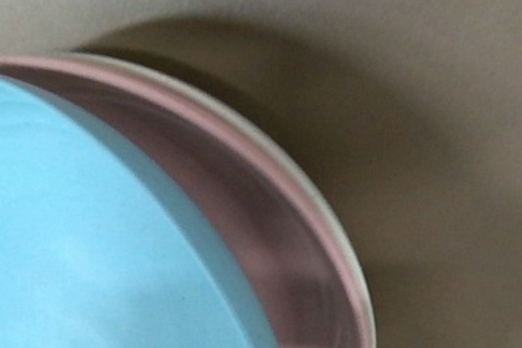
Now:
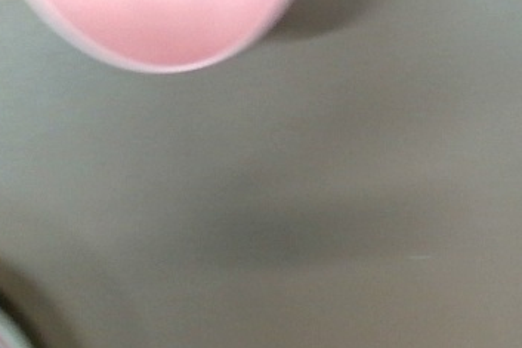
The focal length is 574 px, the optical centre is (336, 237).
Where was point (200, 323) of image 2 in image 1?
out of view
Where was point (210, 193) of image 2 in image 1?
out of view
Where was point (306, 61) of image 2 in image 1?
out of view
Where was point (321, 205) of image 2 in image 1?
out of view
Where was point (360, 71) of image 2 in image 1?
out of view
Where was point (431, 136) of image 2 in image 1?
out of view
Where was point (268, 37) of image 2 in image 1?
out of view
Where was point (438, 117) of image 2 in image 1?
out of view
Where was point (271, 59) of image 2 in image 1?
out of view
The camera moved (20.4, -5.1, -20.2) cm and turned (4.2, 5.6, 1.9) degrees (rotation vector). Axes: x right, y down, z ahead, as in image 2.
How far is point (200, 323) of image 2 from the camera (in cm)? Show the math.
Same point in image 1: out of view, so can't triangulate
Estimated depth ≈ 38.3 cm
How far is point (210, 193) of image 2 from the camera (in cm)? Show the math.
Same point in image 1: out of view, so can't triangulate
Estimated depth ≈ 33.7 cm
